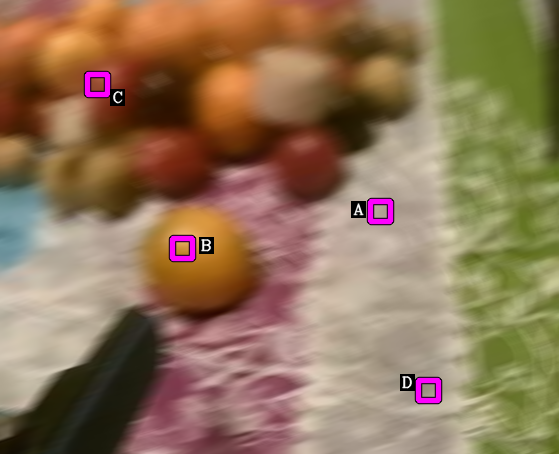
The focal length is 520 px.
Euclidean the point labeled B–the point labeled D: 8.7 centimetres
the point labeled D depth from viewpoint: 14.5 centimetres
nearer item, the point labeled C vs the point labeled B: The point labeled B
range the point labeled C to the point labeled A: 12.6 centimetres
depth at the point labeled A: 18.8 centimetres
